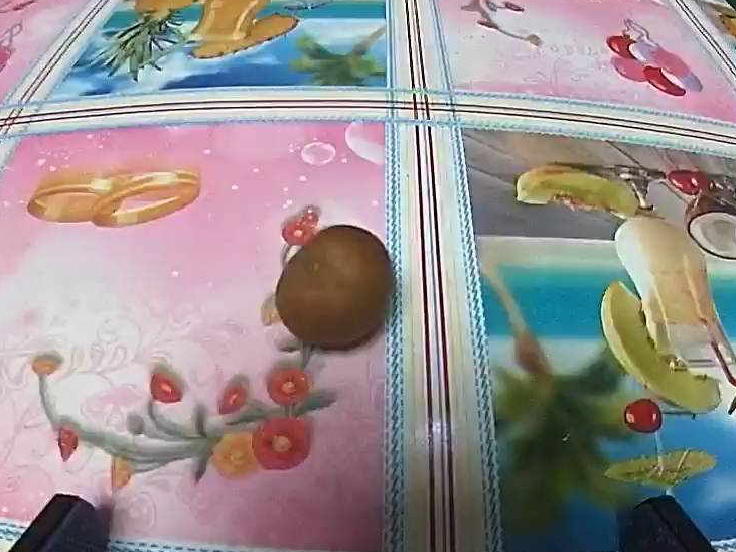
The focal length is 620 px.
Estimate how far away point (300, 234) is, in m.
0.155
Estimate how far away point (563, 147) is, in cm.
17.8
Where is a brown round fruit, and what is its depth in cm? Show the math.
Location: (331, 298)
Edge pixels: (293, 335), (382, 246)
Apparent size = √((382 - 293)² + (335 - 246)²) = 126 px
Actual size ≈ 2.6 cm
Depth = focal length × actual size / apparent size = 620 × 2.6 / 126 = 12.8 cm
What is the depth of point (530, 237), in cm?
15.6
